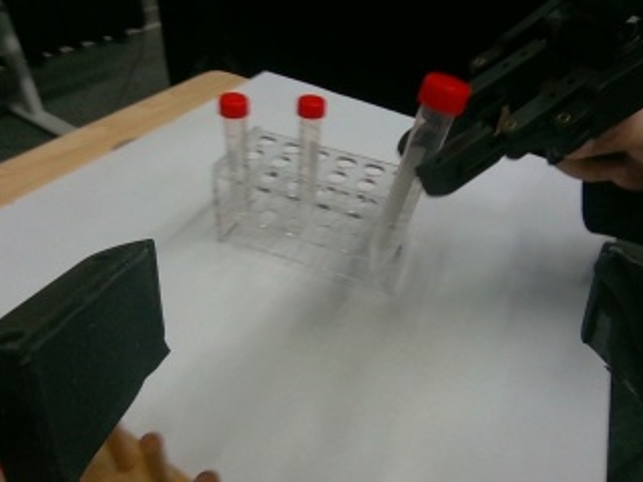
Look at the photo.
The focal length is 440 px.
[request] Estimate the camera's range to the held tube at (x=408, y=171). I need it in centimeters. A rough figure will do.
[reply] ~22 centimeters
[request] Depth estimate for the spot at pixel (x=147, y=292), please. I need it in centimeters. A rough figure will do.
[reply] ~8 centimeters
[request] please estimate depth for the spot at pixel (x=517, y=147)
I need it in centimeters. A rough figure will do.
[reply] ~20 centimeters
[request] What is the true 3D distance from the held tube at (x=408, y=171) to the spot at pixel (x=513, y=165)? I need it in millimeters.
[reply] ~347 millimeters
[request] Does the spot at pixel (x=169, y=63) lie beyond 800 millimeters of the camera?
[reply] yes
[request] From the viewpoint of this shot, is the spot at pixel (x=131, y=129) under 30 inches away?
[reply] yes
